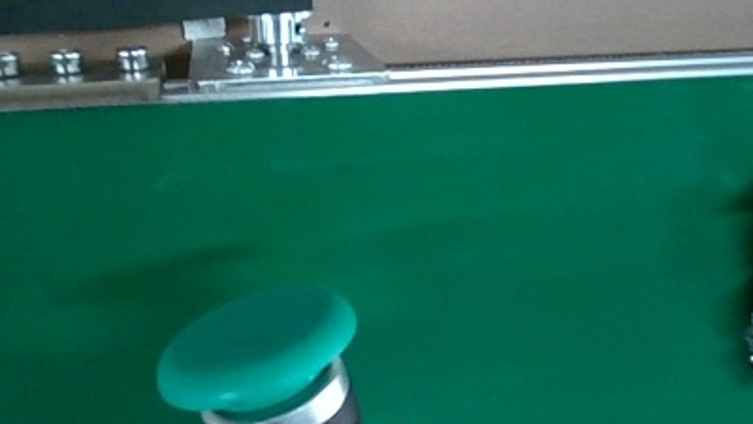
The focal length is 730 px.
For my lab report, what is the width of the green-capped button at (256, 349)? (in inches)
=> 1.6
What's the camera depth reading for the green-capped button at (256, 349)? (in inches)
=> 5.4
